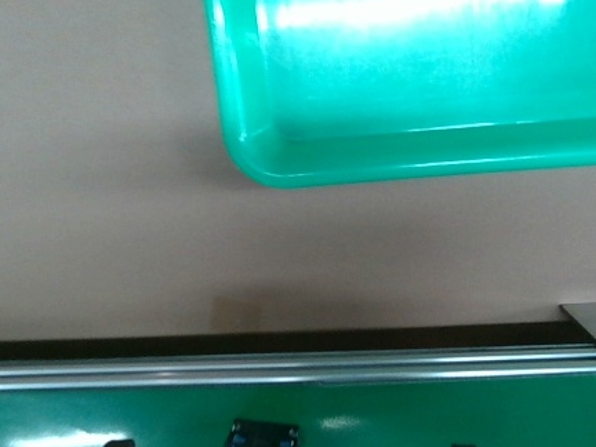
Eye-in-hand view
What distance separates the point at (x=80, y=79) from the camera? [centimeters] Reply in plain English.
About 29.3 cm from the camera.
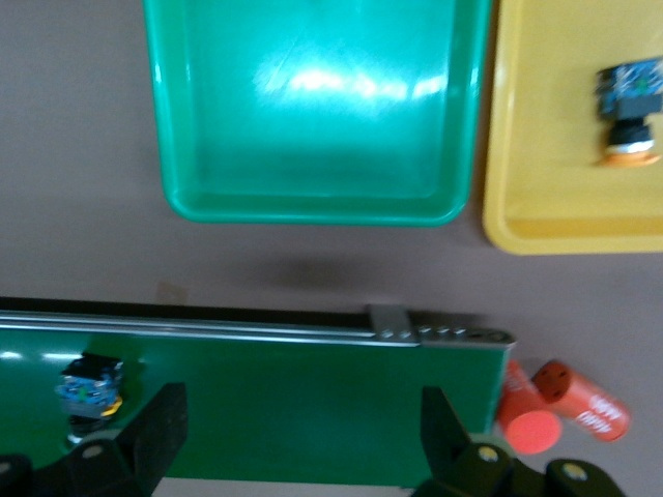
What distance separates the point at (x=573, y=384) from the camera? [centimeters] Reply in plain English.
About 37.4 cm from the camera.
